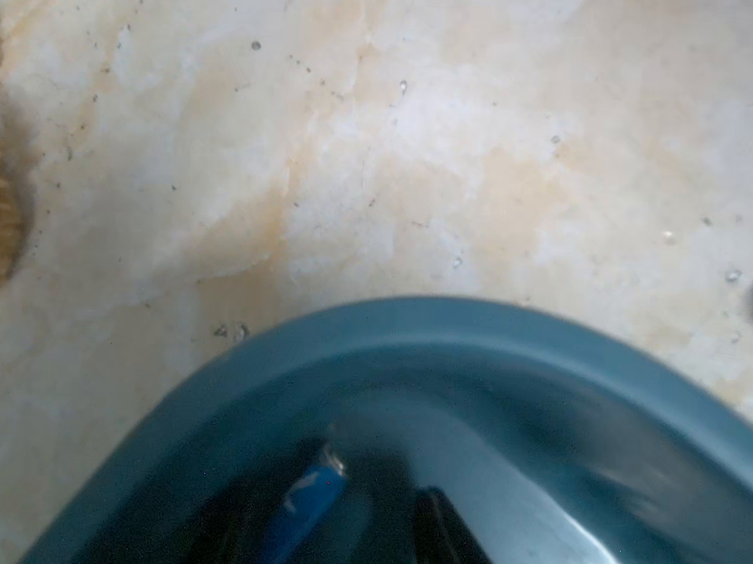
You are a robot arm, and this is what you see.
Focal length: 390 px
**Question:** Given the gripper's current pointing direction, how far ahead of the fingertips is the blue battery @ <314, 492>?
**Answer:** ~0.6cm

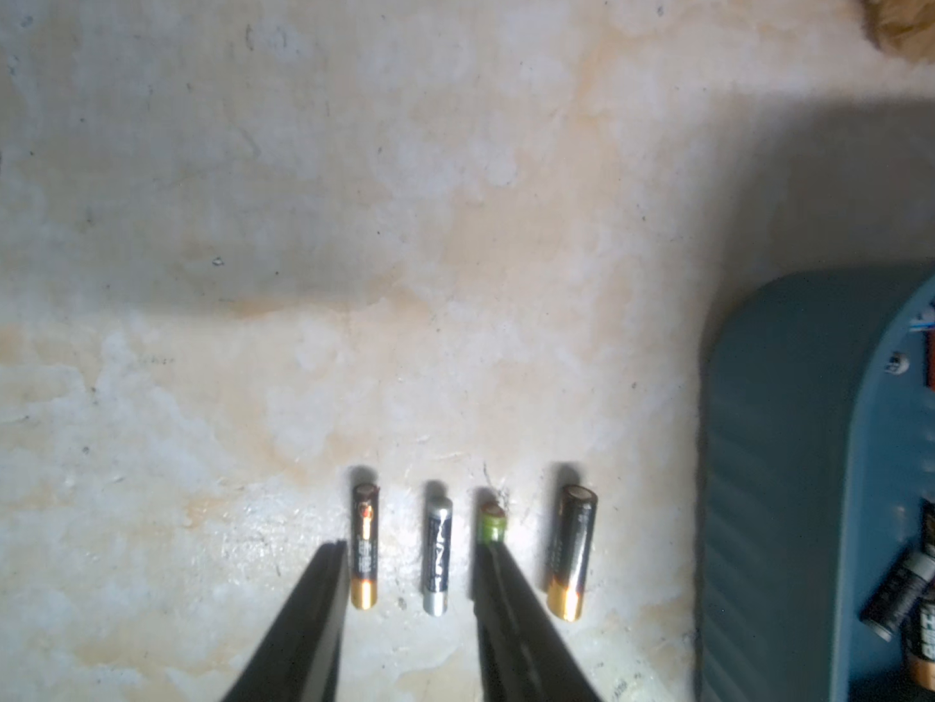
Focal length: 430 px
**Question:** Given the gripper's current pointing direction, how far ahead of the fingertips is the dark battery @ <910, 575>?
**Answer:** ~7.2cm

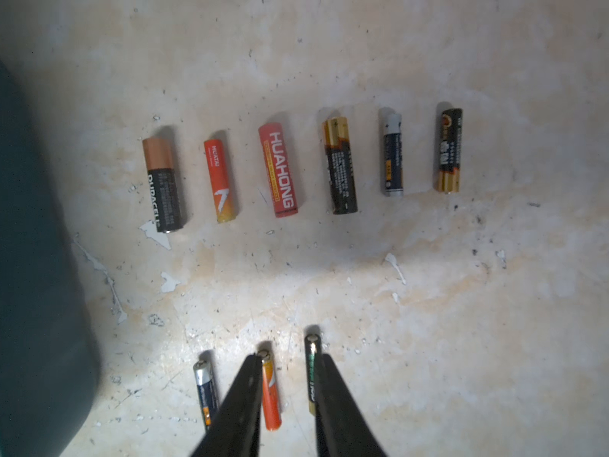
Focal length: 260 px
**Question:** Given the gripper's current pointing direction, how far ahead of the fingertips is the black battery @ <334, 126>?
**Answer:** ~8.2cm

